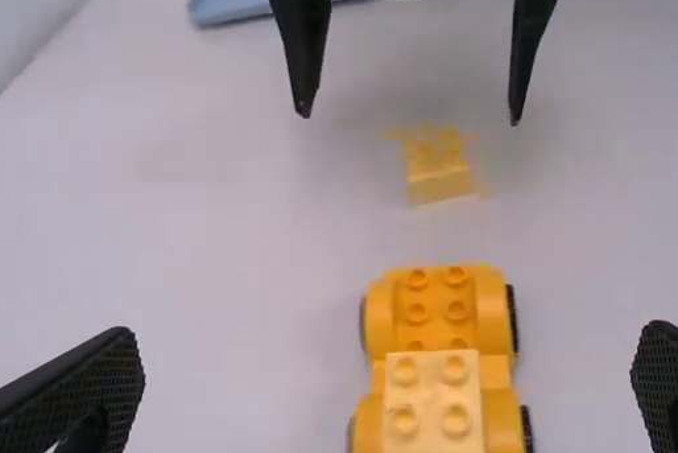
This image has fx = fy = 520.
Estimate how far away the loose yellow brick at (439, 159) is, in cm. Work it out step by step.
True size ≈ 3.2 cm
Edge pixels: (405, 169), (464, 153)
Size in pixels = √((464 - 405)² + (169 - 153)²) = 61 px
Depth = focal length · true size / size in pixels = 520 · 3.2 / 61 = 27.3 cm
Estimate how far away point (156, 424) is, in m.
0.218
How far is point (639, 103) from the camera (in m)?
0.298
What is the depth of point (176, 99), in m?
0.405
